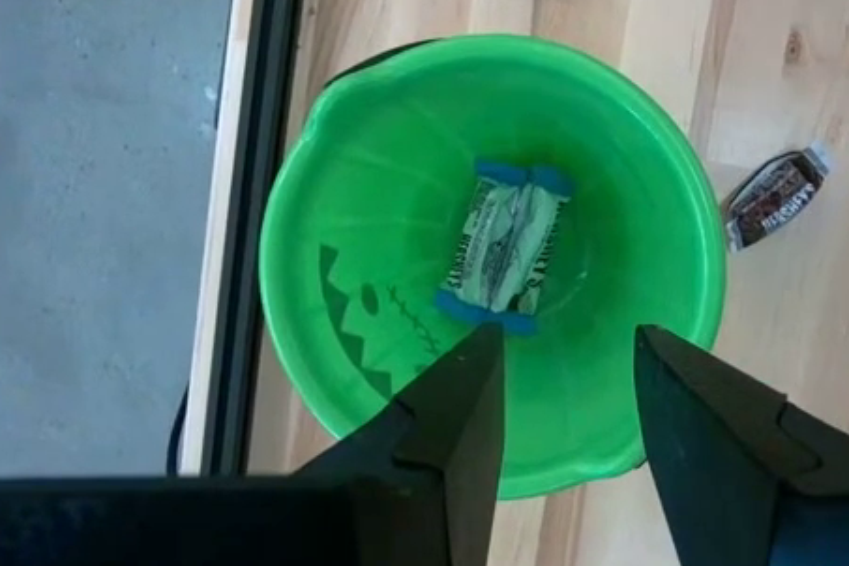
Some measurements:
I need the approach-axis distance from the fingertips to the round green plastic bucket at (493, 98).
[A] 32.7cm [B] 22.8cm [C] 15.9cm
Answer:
[C]
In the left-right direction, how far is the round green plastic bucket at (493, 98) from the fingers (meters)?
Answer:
left 0.020m
